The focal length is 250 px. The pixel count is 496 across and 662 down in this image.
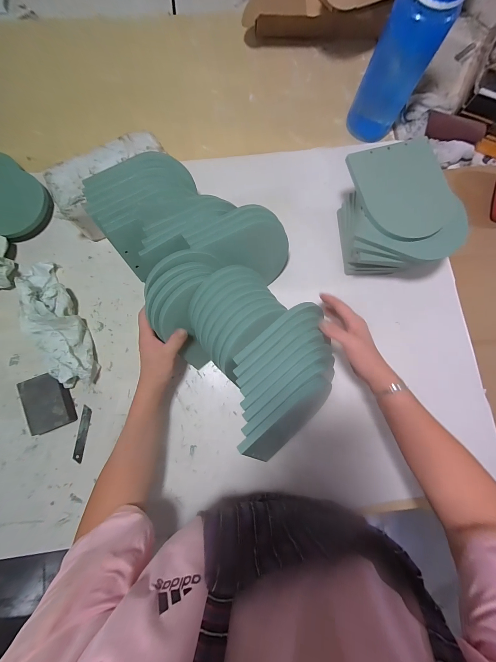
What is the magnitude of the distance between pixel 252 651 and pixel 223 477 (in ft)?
0.979

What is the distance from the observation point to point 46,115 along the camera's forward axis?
580mm

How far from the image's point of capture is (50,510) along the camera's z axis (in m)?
0.448

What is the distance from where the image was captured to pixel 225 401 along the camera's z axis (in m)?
0.486

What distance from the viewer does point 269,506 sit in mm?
312

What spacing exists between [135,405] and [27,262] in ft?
1.295

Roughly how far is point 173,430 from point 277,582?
12.43 inches

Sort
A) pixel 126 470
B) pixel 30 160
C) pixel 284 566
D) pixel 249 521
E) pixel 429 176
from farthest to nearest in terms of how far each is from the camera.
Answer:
pixel 30 160 → pixel 429 176 → pixel 126 470 → pixel 249 521 → pixel 284 566

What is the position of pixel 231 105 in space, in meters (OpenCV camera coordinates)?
(-0.040, -0.540, 0.598)

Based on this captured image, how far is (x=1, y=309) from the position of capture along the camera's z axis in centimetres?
52.1

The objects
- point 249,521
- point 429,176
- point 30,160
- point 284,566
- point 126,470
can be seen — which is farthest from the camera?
point 30,160

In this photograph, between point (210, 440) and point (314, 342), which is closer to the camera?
point (314, 342)

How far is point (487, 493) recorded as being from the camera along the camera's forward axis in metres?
0.287

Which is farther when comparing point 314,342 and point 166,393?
point 166,393

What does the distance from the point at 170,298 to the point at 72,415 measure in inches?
12.31

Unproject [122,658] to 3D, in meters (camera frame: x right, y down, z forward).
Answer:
(-0.085, 0.222, 0.169)

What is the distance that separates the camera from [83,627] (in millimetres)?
197

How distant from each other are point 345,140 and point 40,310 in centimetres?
72.9

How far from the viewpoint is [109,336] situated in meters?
0.496

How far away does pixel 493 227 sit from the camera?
0.592 meters

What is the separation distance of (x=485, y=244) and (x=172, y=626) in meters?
0.870

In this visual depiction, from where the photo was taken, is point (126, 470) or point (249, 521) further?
point (126, 470)

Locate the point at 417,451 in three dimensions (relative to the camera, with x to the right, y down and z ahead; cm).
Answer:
(22.4, 15.9, 33.1)
